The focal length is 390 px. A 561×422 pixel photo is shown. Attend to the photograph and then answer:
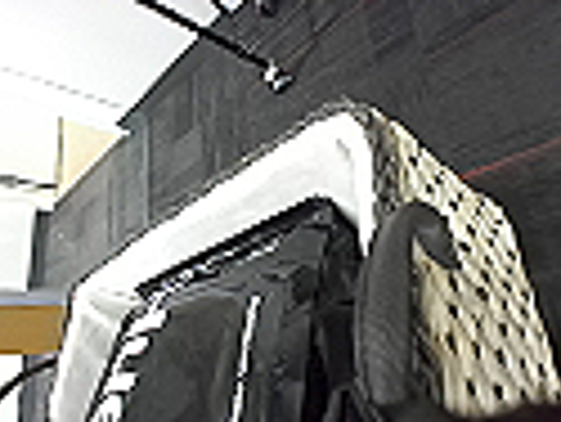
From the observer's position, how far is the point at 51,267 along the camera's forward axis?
2.966m

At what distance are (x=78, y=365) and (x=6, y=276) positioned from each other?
3.165 meters

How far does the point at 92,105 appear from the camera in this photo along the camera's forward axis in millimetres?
2001

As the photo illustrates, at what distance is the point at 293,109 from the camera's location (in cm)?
129.2

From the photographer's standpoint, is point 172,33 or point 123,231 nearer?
point 172,33

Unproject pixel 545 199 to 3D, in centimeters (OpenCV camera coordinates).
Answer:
(51.4, -2.2, 72.8)

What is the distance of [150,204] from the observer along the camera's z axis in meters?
1.945

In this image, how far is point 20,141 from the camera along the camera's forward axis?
3.047m

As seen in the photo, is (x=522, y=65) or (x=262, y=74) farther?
(x=262, y=74)

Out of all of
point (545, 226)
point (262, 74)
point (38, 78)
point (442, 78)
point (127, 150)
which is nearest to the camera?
point (545, 226)

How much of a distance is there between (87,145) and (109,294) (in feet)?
8.641

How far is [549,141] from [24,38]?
6.052ft

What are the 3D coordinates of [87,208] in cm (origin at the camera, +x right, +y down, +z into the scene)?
(-122.5, -1.3, 256.9)

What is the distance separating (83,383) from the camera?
399 millimetres

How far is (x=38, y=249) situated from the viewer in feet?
10.283

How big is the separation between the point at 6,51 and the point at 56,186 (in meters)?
1.706

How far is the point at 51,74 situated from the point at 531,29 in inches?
72.73

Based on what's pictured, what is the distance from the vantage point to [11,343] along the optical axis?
55.76 inches

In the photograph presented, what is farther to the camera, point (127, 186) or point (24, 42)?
point (127, 186)

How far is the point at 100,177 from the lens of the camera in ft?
8.147

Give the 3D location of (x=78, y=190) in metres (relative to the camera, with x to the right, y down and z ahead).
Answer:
(-1.373, -0.137, 2.754)

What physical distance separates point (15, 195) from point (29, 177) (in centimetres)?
16.5

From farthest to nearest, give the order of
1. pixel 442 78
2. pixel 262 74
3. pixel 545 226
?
pixel 262 74 > pixel 442 78 > pixel 545 226
